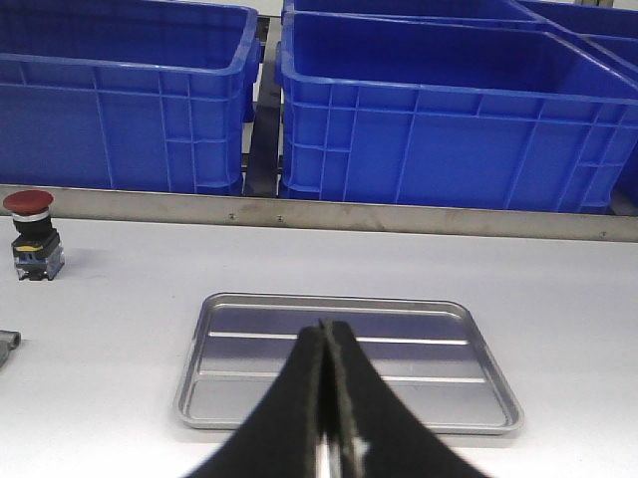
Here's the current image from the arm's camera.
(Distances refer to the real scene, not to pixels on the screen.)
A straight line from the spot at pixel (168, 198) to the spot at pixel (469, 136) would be 0.35 metres long.
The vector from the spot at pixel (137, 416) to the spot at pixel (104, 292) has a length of 0.16 metres.
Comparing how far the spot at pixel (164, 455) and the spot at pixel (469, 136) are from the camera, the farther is the spot at pixel (469, 136).
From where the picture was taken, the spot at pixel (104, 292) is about 0.45 metres away.
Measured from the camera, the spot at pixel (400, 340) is 0.42 metres away.
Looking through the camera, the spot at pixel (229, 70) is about 0.51 metres away.
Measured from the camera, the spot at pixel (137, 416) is 0.33 metres away.
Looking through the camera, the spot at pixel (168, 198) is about 0.57 metres away.
